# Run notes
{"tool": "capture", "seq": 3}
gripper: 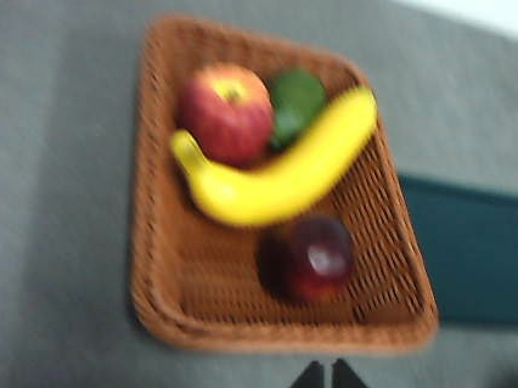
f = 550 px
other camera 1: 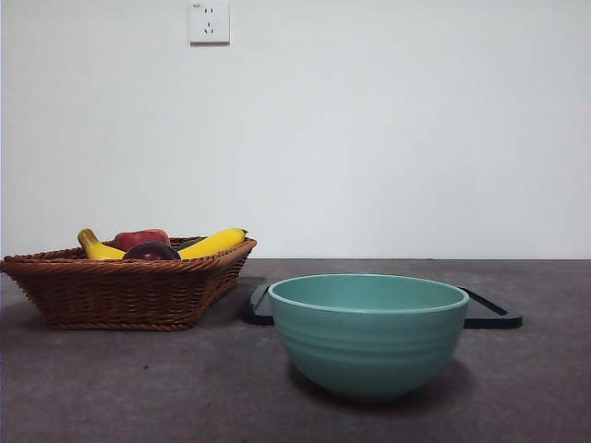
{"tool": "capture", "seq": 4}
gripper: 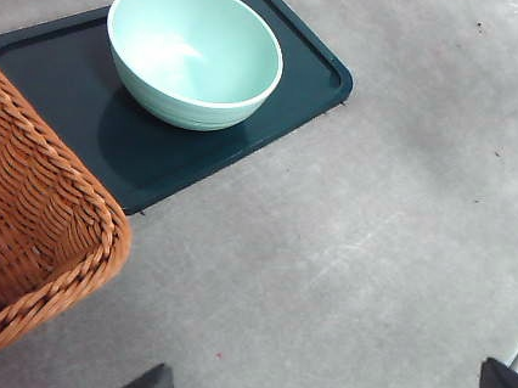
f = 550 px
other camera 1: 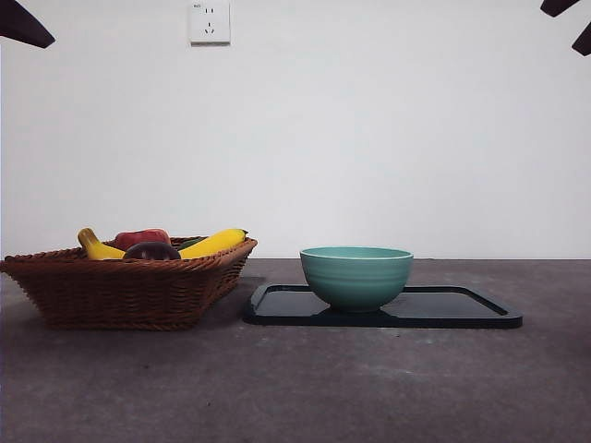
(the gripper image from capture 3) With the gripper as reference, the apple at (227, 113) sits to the left.
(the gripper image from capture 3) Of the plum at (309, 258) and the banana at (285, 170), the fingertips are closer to the plum.
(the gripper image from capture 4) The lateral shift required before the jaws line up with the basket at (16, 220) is 18.6 cm left.
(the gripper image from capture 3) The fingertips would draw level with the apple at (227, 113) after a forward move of 28.4 cm.
